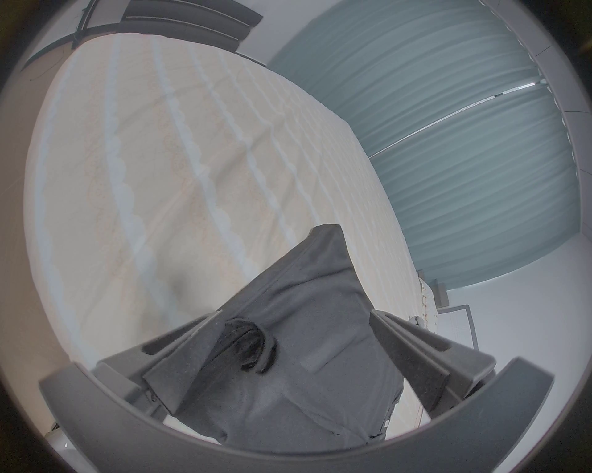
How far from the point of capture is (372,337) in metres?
0.266

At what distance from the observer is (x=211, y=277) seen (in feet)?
0.405

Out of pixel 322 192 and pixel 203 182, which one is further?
pixel 322 192

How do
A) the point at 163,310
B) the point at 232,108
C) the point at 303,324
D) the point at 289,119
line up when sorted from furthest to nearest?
the point at 289,119 > the point at 232,108 > the point at 303,324 > the point at 163,310

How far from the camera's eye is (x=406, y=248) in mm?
1026

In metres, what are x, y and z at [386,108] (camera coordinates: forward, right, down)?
(1.082, 0.832, -1.166)

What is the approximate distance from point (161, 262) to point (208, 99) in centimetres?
23.1

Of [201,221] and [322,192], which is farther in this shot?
[322,192]

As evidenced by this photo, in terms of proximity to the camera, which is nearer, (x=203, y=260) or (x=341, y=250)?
(x=203, y=260)

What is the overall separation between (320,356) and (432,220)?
5.623 ft

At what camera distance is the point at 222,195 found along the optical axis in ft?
0.500

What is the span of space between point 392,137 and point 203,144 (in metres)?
1.627

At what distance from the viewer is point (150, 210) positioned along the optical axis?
9.8 cm

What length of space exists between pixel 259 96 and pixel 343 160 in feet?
1.131

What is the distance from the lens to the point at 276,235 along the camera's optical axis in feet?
0.625

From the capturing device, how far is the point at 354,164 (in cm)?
61.8

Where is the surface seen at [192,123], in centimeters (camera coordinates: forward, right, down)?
(14.2, -12.0, -13.2)

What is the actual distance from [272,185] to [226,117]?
12.3cm

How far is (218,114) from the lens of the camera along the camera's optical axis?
6.87 inches

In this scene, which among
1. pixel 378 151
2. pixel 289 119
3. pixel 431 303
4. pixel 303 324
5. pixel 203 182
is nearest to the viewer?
pixel 203 182

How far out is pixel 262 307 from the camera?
0.144 meters

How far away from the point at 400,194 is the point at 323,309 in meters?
1.557

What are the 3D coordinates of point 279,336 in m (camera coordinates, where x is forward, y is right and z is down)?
(0.142, -0.015, 0.099)
